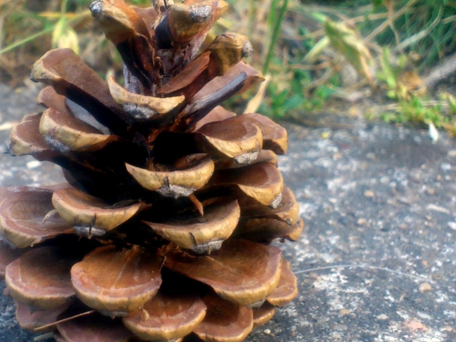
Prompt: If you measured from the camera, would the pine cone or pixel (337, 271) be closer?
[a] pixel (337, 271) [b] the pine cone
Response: [b]

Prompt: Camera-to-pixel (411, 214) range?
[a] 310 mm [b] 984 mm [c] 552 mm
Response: [a]

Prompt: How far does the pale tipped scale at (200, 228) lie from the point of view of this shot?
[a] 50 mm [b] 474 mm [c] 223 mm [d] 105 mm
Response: [c]

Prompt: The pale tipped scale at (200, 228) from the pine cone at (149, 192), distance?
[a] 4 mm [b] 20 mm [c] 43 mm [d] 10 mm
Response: [b]

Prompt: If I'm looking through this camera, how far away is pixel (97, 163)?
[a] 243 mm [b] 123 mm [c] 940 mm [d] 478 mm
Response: [a]

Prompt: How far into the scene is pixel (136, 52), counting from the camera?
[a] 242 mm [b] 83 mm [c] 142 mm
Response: [a]

